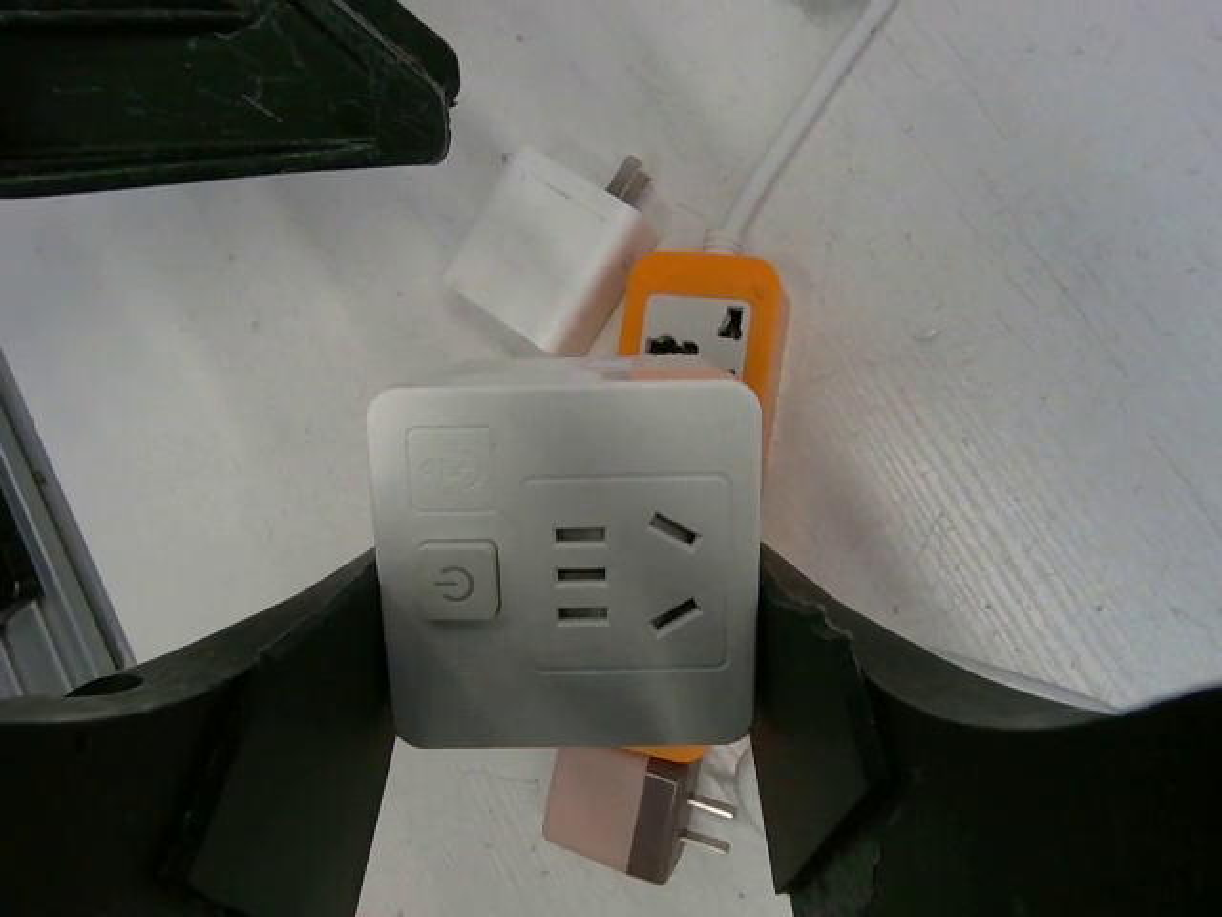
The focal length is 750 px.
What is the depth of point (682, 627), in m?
0.115
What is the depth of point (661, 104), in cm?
27.2
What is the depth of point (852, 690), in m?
0.079
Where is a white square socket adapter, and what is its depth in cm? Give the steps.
Pixel: (566, 505)
Edges: (377, 556), (758, 549)
Span in pixels = sqrt((758 - 377)^2 + (556 - 549)^2) = 381 px
Real span: about 5.7 cm
Distance from the camera = focal length * real span / span in pixels = 750 * 5.7 / 381 = 11.2 cm
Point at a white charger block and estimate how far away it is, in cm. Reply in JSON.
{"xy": [554, 247], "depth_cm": 24.9}
